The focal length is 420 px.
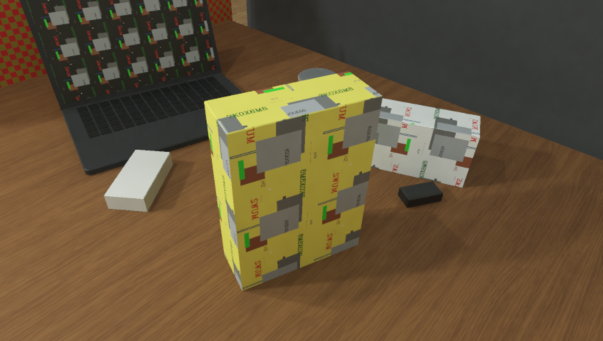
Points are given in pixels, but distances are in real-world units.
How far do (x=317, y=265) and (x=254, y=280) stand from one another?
8.0 cm

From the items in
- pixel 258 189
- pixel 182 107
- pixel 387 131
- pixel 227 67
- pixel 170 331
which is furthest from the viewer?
pixel 227 67

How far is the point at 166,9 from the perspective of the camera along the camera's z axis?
79.0 centimetres

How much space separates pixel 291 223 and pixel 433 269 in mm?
190

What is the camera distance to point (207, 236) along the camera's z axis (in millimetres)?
534

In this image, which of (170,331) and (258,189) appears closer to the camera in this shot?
(258,189)

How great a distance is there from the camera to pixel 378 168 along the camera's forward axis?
0.652 metres

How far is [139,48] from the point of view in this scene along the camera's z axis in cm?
78.4

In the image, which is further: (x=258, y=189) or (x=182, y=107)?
(x=182, y=107)

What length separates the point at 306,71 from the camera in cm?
70.3

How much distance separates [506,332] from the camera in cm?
44.0

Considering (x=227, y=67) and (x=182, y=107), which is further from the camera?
(x=227, y=67)

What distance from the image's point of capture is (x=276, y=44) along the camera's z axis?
1.044m

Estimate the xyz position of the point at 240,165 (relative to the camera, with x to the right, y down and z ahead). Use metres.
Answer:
(-0.053, -0.004, 0.364)

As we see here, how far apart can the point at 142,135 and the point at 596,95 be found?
0.785 m

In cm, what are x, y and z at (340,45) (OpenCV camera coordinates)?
(10.0, -31.8, 105.8)

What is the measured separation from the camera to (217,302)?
45.8 cm

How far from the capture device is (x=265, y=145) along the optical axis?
364mm

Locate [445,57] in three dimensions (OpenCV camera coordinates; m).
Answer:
(0.306, -0.240, 0.884)

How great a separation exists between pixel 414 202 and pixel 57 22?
65.7 cm

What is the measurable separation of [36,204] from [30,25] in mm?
323

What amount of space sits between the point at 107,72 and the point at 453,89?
702 mm

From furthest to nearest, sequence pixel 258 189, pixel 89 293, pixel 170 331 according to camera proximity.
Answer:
pixel 89 293 → pixel 170 331 → pixel 258 189
